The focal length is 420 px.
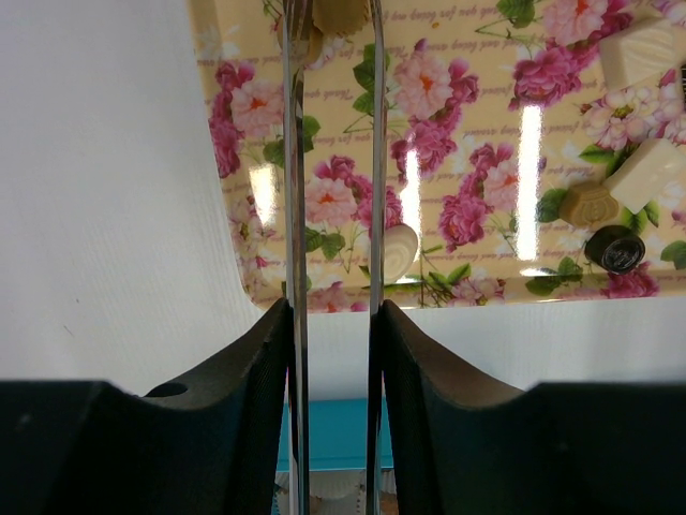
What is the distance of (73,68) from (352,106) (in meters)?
0.158

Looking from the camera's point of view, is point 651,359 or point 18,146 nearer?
point 18,146

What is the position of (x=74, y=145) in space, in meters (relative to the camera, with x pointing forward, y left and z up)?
(0.251, 0.162, 0.069)

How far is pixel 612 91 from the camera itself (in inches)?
8.56

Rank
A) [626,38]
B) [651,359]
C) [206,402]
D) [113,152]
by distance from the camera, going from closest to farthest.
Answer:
[206,402]
[626,38]
[113,152]
[651,359]

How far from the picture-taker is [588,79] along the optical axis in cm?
21.6

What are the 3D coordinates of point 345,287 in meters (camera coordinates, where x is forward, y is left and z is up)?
(0.275, -0.001, -0.018)

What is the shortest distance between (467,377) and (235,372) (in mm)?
46

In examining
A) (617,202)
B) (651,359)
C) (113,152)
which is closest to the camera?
(617,202)

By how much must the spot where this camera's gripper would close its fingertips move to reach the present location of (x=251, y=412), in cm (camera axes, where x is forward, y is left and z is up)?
(-7.7, 1.3, -0.8)

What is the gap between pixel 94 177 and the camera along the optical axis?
25.8 cm

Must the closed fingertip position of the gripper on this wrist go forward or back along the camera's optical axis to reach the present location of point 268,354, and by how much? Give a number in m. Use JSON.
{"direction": "back", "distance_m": 0.054}

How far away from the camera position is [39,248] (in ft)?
0.920

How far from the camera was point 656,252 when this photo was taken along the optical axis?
9.99 inches

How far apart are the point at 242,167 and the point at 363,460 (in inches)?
7.68

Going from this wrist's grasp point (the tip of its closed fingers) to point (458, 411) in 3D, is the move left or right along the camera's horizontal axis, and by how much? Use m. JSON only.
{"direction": "right", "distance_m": 0.016}

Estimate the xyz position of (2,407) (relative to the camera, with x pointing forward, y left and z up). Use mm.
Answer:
(33, 27, -12)

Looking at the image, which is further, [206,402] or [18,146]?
[18,146]

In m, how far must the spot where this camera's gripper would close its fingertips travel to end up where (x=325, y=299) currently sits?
0.122

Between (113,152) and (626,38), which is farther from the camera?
(113,152)

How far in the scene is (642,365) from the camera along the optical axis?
28.9 centimetres

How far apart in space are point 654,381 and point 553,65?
0.757ft

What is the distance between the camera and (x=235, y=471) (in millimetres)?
63

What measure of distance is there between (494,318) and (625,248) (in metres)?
0.087

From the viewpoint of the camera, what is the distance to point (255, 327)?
0.380 feet

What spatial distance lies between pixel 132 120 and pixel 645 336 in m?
0.354

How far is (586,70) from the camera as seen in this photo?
21.4 cm
